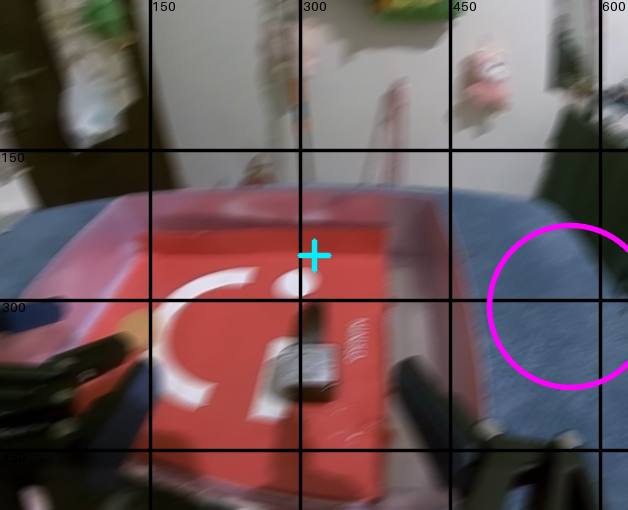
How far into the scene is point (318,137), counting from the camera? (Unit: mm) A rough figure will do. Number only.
1319
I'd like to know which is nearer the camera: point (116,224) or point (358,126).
point (116,224)
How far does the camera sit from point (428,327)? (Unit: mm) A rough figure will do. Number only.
231
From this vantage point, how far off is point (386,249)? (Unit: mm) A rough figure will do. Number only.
281
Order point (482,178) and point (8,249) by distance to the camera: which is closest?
point (8,249)
